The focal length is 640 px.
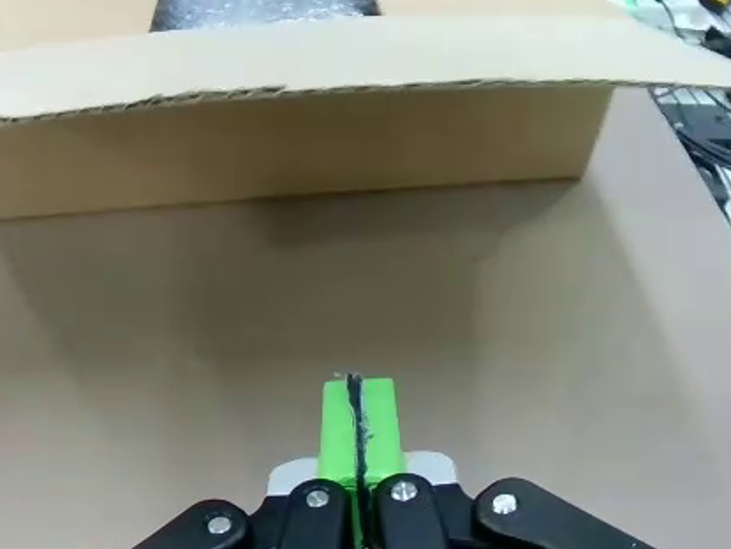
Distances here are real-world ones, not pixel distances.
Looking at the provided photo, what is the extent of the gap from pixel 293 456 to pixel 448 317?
97mm

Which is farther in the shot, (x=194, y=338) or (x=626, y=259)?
(x=626, y=259)

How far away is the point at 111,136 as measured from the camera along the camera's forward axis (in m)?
0.285

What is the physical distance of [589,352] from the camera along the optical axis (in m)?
0.286

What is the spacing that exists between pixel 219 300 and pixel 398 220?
0.334 ft

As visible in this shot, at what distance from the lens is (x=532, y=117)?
31.5 cm

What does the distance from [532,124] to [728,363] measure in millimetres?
159

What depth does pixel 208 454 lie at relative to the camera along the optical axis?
247 millimetres

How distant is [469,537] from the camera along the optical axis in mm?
101

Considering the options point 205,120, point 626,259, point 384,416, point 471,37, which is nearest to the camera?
point 384,416

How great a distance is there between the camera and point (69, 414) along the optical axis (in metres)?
0.253

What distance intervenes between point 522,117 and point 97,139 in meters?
0.213

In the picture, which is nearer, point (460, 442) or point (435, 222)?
point (460, 442)

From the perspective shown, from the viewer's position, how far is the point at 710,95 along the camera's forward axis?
0.672 metres

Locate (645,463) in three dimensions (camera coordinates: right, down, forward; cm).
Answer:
(12.2, 8.2, 25.2)

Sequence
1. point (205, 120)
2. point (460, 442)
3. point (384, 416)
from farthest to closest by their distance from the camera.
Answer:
point (205, 120), point (460, 442), point (384, 416)

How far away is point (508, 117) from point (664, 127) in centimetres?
15.6

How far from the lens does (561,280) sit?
1.022ft

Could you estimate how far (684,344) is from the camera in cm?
29.0

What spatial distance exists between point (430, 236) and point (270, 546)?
0.240 metres

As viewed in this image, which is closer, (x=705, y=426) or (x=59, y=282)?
(x=705, y=426)

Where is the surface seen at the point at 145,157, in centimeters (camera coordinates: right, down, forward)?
(-10.9, -5.8, 29.9)

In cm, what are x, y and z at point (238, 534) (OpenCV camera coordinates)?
(-2.0, 4.2, 9.6)
